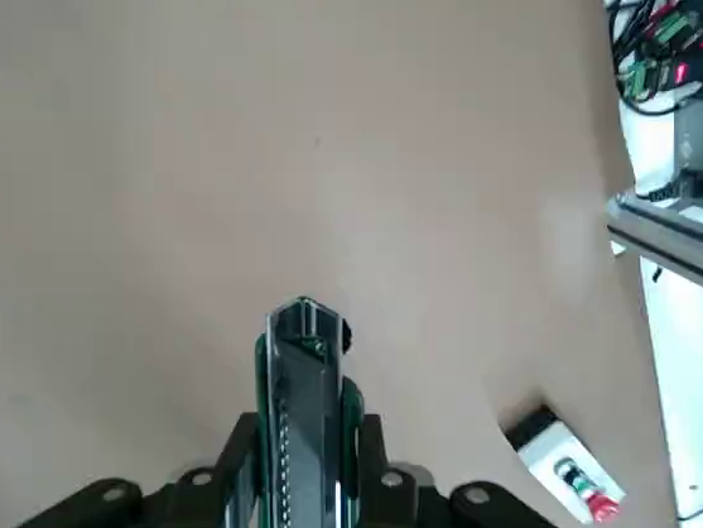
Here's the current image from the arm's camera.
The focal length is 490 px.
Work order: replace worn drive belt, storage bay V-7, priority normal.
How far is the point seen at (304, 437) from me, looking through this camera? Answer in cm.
13.8
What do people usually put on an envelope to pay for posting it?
A postage stamp
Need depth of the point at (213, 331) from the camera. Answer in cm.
50.0
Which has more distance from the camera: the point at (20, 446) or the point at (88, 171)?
point at (20, 446)
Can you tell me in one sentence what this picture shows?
A robot's dark gripper points out over a plain beige surface, with a small white block-like object at the lower right and wires and a metal bar along the right edge.
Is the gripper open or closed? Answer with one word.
Closed
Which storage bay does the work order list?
Bay V-7
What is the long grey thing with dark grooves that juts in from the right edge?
It looks like a metal bar or rail, possibly an aluminium frame piece.
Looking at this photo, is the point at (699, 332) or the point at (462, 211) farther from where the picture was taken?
point at (699, 332)
